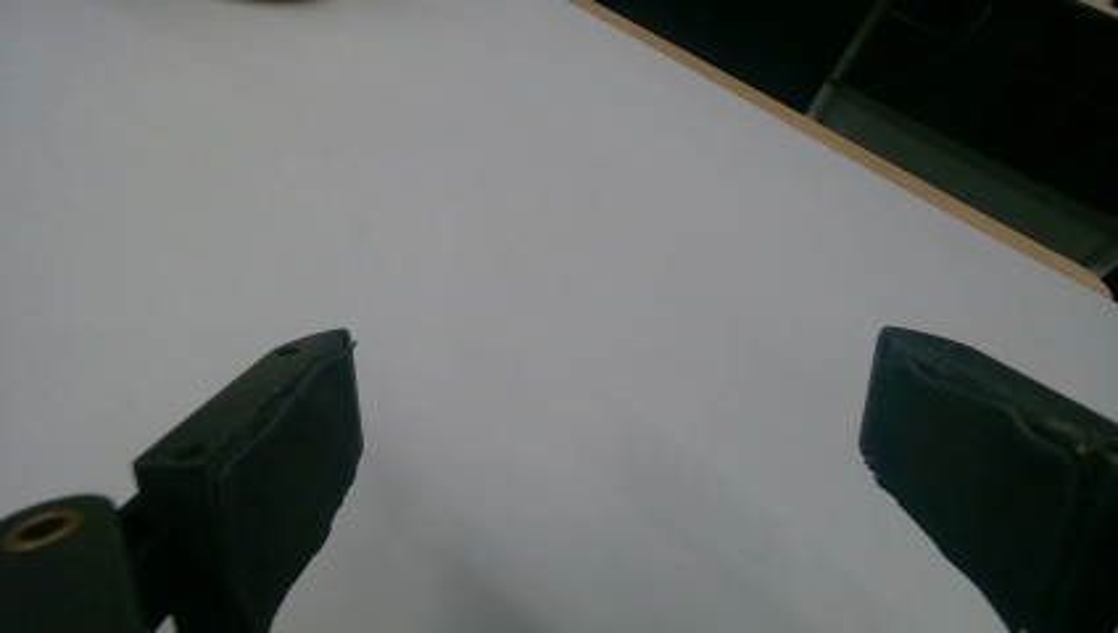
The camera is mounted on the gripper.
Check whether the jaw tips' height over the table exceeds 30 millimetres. yep
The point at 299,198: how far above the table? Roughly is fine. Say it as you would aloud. zero millimetres
